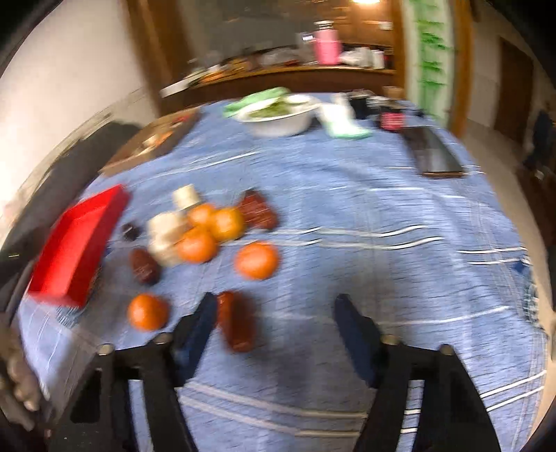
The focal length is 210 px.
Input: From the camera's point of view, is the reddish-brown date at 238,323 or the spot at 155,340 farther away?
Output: the reddish-brown date at 238,323
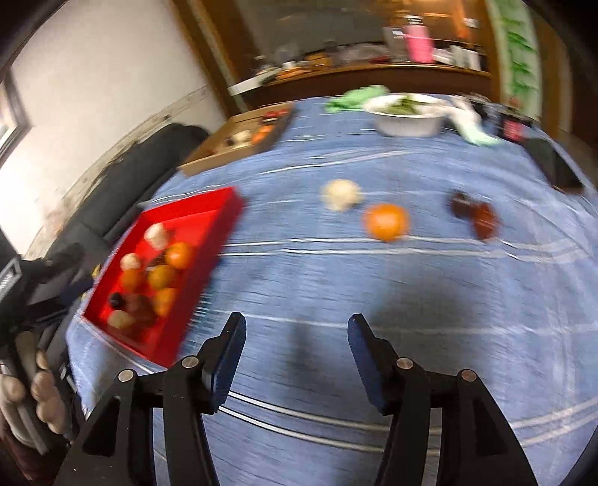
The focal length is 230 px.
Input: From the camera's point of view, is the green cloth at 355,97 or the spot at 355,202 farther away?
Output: the green cloth at 355,97
